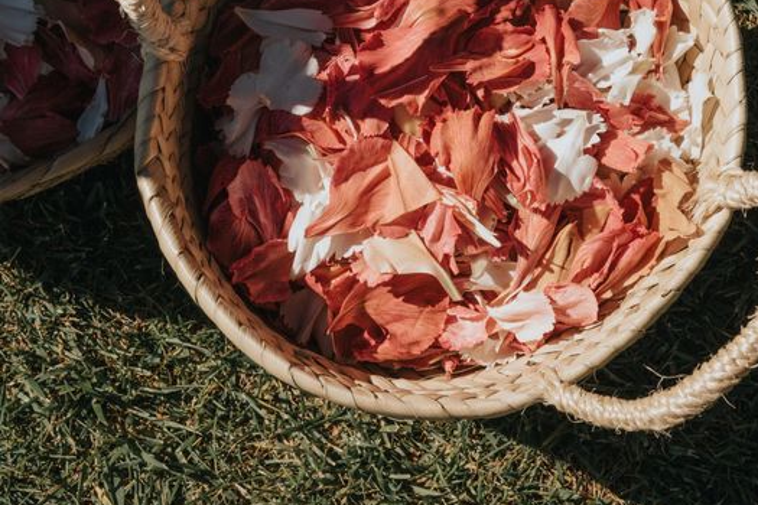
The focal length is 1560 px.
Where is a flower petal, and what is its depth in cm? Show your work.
Position in the image: (526, 316)
Opposite edges: (488, 313), (553, 316)
Span in the image = √((553 - 488)² + (316 - 313)²) = 65 px
Physical span ≈ 2.5 cm
Depth = focal length · physical span / span in the image = 1560 · 2.5 / 65 = 60.0 cm
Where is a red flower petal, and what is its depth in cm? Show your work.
Position in the image: (373, 188)
Opposite edges: (305, 233), (416, 163)
Span in the image = √((416 - 305)² + (233 - 163)²) = 131 px
Physical span ≈ 5.1 cm
Depth = focal length · physical span / span in the image = 1560 · 5.1 / 131 = 60.7 cm
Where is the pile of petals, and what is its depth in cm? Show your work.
Position in the image: (448, 130)
Opposite edges: (210, 238), (682, 22)
Span in the image = √((682 - 210)² + (238 - 22)²) = 519 px
Physical span ≈ 20.7 cm
Depth = focal length · physical span / span in the image = 1560 · 20.7 / 519 = 62.2 cm
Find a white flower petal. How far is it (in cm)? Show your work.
Position in the image: (270, 91)
Opposite edges: (224, 140), (309, 48)
Span in the image = √((309 - 224)² + (140 - 48)²) = 125 px
Physical span ≈ 5.0 cm
Depth = focal length · physical span / span in the image = 1560 · 5.0 / 125 = 62.4 cm
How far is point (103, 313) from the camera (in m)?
0.711
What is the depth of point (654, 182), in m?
0.623
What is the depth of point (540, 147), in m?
0.612
